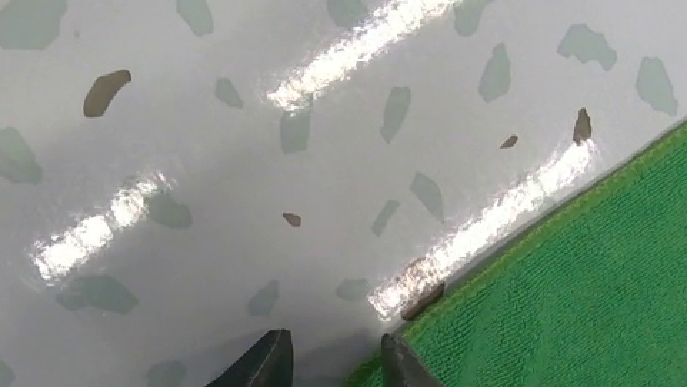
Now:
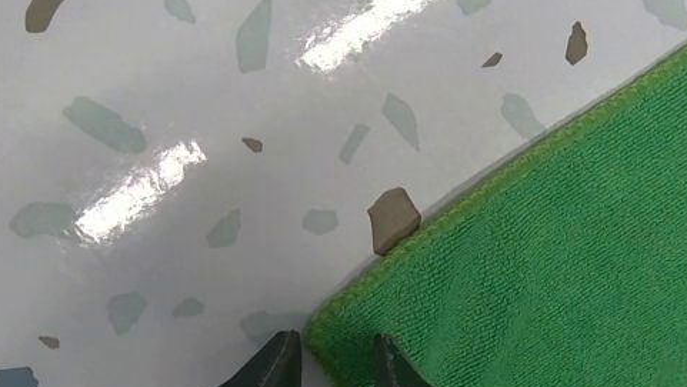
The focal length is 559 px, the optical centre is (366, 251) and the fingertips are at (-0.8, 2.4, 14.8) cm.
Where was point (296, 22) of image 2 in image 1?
[335, 107]
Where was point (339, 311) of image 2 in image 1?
[370, 374]
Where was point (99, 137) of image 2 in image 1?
[147, 213]
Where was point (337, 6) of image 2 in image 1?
[372, 94]
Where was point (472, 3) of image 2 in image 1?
[491, 92]
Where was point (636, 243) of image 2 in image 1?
[636, 304]
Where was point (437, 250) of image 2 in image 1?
[461, 315]
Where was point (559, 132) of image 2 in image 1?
[568, 206]
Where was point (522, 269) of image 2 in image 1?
[536, 331]
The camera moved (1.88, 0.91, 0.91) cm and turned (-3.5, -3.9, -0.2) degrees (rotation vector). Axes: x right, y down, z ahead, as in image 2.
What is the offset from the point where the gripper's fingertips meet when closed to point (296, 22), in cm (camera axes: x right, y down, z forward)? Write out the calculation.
In image 1: (335, 107)
Lens distortion: small
Corrected for the turn = (335, 107) rotated by (3.5, 3.9, 0.2) degrees = (373, 70)
Disparity in x = 373 - 296 = 77 px
Pixels from centre = 373 - 366 = 7 px
Depth = (focal length · move right - pixels from centre · move ahead) / disparity = (559 · 1.88 - 7 · 0.91) / 77 = (1050.92 - 6.37) / 77 = 1044.55 / 77 = 13.6 cm
Right of the camera = (x - centre x) · depth / focal length = (296 - 366) · 13.6 / 559 = -1.7 cm
Down from the camera = (y - centre y) · depth / focal length = (22 - 251) · 13.6 / 559 = -5.6 cm
Offset = (right, down, depth) - fingertips = (-1.7, -5.6, 13.6) - (-0.8, 2.4, 14.8) = (-0.9, -8.0, -1.2) cm
Between the fingers? no
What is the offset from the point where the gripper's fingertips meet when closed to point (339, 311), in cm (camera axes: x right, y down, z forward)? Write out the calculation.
In image 1: (370, 374)
Lens distortion: small
Corrected for the turn = (370, 374) rotated by (3.5, 3.9, 0.2) degrees = (408, 339)
Disparity in x = 408 - 339 = 69 px
Pixels from centre = 408 - 366 = 42 px
Depth = (focal length · move right - pixels from centre · move ahead) / disparity = (559 · 1.88 - 42 · 0.91) / 69 = (1050.92 - 38.22) / 69 = 1012.7 / 69 = 14.7 cm
Right of the camera = (x - centre x) · depth / focal length = (339 - 366) · 14.7 / 559 = -0.7 cm
Down from the camera = (y - centre y) · depth / focal length = (311 - 251) · 14.7 / 559 = 1.6 cm
Offset = (right, down, depth) - fingertips = (-0.7, 1.6, 14.7) - (-0.8, 2.4, 14.8) = (0.1, -0.8, -0.1) cm
Between the fingers? maybe
